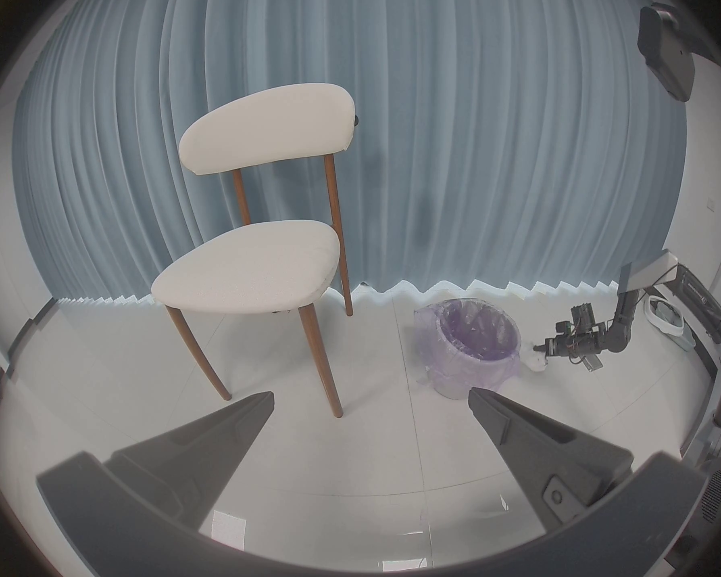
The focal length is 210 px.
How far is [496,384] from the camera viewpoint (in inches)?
17.54

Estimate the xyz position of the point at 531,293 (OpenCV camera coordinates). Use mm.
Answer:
(944, 28, 946)

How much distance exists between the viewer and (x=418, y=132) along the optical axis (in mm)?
603

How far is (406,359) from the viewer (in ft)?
2.313

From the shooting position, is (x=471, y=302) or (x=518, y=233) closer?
(x=471, y=302)

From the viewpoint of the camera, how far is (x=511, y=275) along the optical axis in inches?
35.92

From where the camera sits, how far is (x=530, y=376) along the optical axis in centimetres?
57.9

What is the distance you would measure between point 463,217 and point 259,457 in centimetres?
109.2

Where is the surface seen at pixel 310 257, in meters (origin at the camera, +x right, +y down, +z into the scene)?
(-0.090, -0.056, 0.372)

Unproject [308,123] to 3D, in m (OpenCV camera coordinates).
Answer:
(-0.120, -0.374, 0.391)

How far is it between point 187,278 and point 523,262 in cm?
126.5

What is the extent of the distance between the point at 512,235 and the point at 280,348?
43.03 inches

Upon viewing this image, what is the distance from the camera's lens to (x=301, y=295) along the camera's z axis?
29.9 cm

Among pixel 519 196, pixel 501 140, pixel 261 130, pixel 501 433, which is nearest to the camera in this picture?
pixel 501 433

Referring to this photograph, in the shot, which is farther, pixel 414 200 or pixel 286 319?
pixel 286 319

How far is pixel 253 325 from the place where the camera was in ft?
2.795

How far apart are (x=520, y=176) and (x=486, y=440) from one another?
0.945 meters

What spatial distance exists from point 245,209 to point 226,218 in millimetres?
204

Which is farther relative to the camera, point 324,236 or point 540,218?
point 540,218

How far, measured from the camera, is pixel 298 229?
1.636 feet

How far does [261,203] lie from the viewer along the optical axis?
2.411ft

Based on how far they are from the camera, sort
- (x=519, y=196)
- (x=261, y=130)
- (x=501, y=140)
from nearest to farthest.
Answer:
(x=261, y=130) → (x=501, y=140) → (x=519, y=196)

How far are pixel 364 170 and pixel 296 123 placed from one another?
0.332 metres
